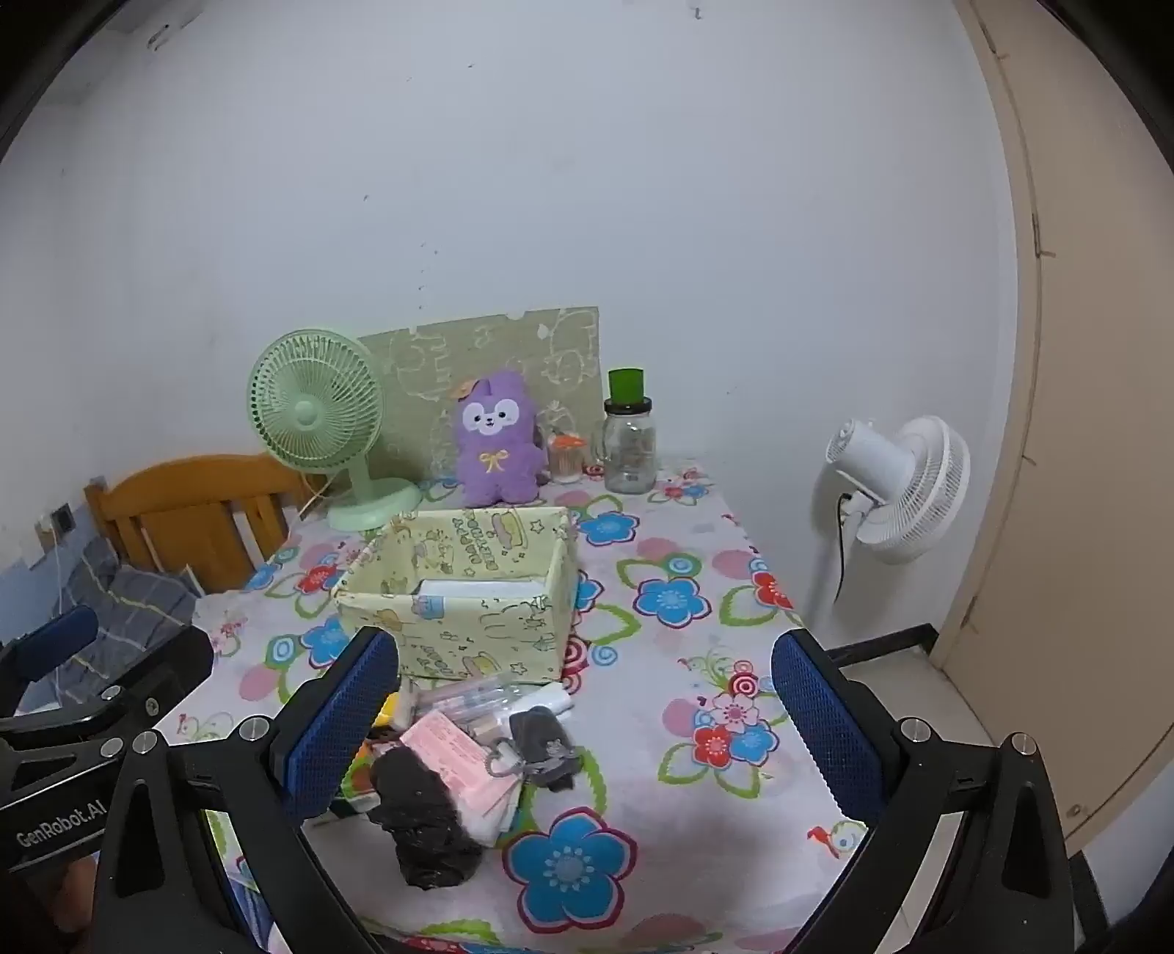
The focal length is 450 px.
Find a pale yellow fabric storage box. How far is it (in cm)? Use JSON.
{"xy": [446, 637], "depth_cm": 34.3}
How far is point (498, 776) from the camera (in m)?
0.255
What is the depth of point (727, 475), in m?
0.845
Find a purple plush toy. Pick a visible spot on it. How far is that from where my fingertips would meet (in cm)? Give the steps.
Where the fingertips would meet: at (587, 627), depth ≈ 12.9 cm
Purple plush toy: at (499, 459), depth ≈ 66.8 cm
Ahead = object depth - fingertip depth = 66.8 - 12.9 = 53.9 cm
Right of the fingertips ≈ -12.7 cm
Down from the fingertips ≈ -10.2 cm
Distance = √(ahead² + right² + down²) = √(53.9² + (-12.7)² + (-10.2)²) = 56.3 cm
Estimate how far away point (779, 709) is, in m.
0.315
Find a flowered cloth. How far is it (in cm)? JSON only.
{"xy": [698, 829], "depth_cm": 23.4}
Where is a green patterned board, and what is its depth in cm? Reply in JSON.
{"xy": [552, 346], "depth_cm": 72.8}
